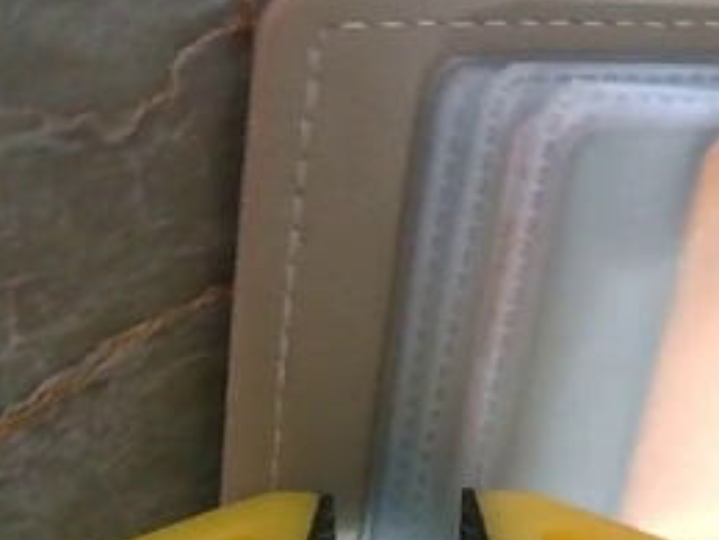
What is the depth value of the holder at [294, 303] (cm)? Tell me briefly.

Looks like 8.8 cm.

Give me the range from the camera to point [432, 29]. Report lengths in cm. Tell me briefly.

The depth is 8.1 cm.

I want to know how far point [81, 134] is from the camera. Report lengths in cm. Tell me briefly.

Around 7.7 cm.

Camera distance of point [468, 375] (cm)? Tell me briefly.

It's roughly 9.3 cm from the lens.

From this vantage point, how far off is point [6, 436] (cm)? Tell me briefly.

About 8.7 cm.

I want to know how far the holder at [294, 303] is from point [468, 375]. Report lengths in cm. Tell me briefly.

Roughly 1.7 cm.

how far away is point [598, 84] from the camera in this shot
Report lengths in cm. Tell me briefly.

8.3 cm.

